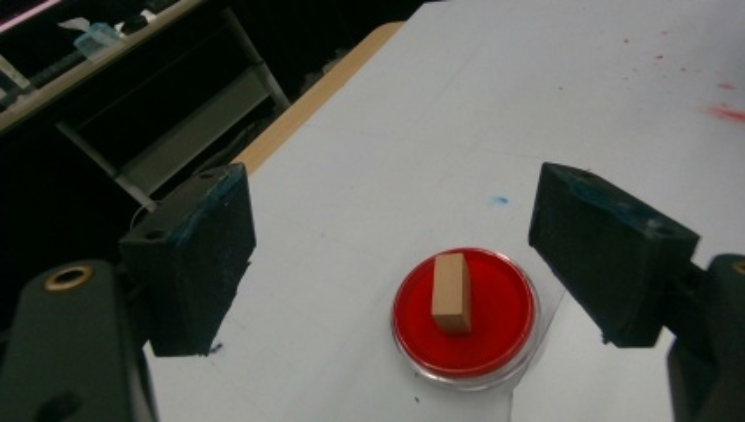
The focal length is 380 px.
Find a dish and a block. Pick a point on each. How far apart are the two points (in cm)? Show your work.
Dish: at (492, 327), depth ≈ 19.1 cm
Block: at (452, 292), depth ≈ 18.5 cm
Offset across the image ≈ 2.9 cm
Depth offset = 19.1 - 18.5 = 0.6 cm
Straight-line distance = √(offset across the image² + depth offset²) = √(2.9² + 0.6²) = 3.0 cm
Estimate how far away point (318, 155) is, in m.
0.388
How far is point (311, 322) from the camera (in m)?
0.251
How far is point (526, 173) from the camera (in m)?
0.269
